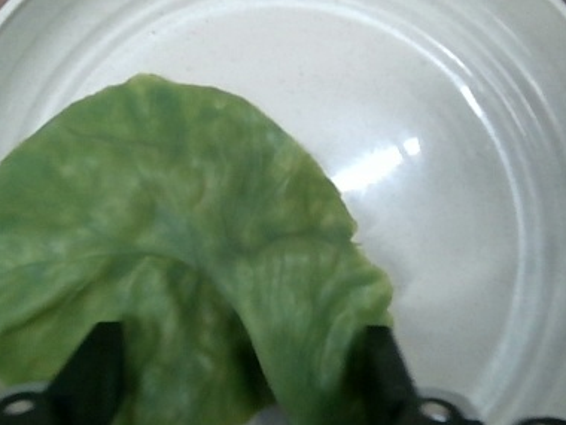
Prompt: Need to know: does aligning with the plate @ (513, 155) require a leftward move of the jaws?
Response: no

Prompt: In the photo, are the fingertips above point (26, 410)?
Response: yes

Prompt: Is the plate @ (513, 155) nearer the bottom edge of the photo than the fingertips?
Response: no

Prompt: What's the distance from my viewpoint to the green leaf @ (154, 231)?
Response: 0.151m

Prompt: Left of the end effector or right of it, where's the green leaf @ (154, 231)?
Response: left

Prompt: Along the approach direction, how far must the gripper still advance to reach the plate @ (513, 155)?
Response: 0.015m

